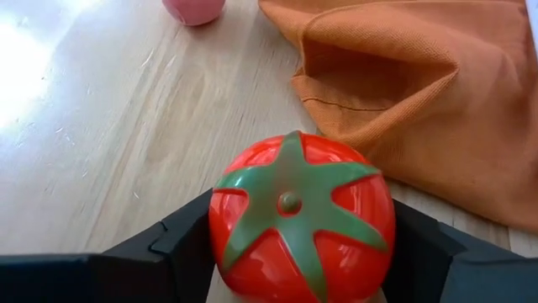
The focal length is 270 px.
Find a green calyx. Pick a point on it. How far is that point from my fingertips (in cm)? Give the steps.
Where the fingertips would meet: at (295, 201), depth ≈ 11.0 cm
Green calyx: at (294, 183), depth ≈ 7.4 cm
Forward = object depth − fingertip depth = 7.4 − 11.0 = -3.6 cm
Right of the fingertips ≈ -0.4 cm
Down from the fingertips ≈ -1.1 cm
Straight-line distance = √(forward² + right² + down²) = √((-3.6)² + (-0.4)² + (-1.1)²) = 3.8 cm
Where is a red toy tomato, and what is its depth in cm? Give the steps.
Position in the image: (301, 210)
Edge pixels: (209, 217), (393, 217)
Size in pixels = 393 − 209 = 184 px
True size ≈ 5.1 cm
Distance from the camera = focal length × true size ÷ size in pixels = 270 × 5.1 ÷ 184 = 7.5 cm
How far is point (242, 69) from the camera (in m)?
0.136
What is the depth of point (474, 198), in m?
0.109
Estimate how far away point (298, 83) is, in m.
0.127
